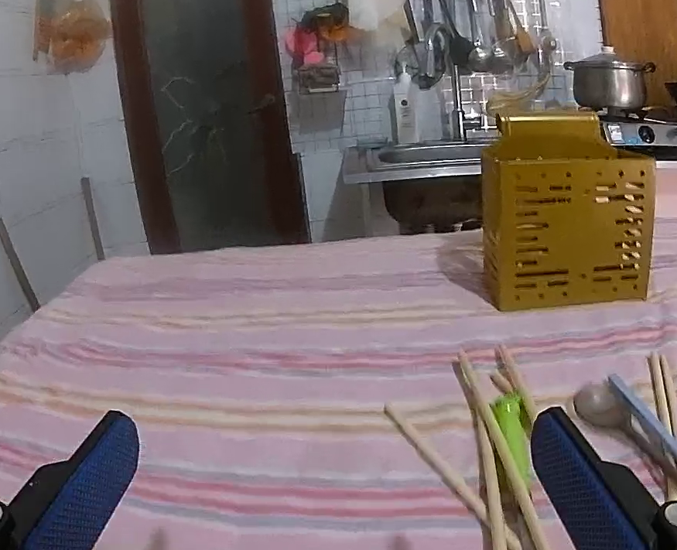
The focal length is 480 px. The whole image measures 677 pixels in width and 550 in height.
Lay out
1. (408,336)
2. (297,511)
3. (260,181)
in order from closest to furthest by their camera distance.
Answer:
(297,511), (408,336), (260,181)

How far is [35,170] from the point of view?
1.41 m

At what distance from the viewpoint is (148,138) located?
5.525 feet

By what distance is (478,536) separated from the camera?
0.19 meters

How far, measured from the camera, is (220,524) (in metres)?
0.21

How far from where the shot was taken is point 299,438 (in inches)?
10.60

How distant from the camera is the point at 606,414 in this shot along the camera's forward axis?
24.3cm

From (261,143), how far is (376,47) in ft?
1.77

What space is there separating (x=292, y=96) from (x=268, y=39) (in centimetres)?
22.9

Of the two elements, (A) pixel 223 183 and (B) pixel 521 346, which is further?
(A) pixel 223 183

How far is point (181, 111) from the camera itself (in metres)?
1.65

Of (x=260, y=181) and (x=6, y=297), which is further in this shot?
(x=260, y=181)

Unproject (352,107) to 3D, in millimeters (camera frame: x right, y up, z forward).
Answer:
(50, 588, 1607)

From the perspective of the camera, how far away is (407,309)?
41.0 centimetres

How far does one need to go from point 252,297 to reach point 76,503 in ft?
1.29

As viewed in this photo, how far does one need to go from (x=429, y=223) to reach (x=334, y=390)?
3.323 ft

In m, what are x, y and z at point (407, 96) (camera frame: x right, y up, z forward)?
(0.233, 0.602, 1.525)

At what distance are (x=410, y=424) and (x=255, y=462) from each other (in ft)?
0.30

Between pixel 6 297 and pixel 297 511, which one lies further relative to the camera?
pixel 6 297

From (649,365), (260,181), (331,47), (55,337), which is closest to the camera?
(649,365)

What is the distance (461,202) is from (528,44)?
73.0cm

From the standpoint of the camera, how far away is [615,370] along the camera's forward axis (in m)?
0.28

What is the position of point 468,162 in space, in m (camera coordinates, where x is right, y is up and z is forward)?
(0.316, 0.273, 1.114)
